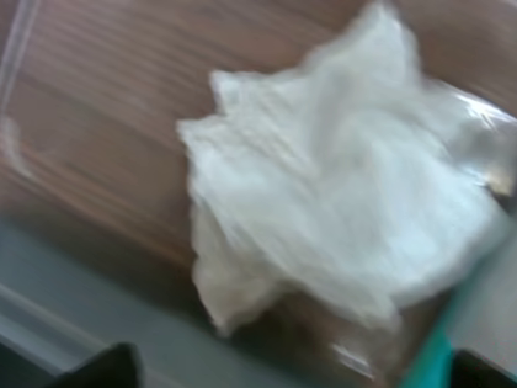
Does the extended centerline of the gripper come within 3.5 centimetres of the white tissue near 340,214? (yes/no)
yes

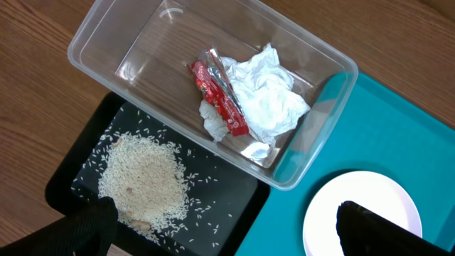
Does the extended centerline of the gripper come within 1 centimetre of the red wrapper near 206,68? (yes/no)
no

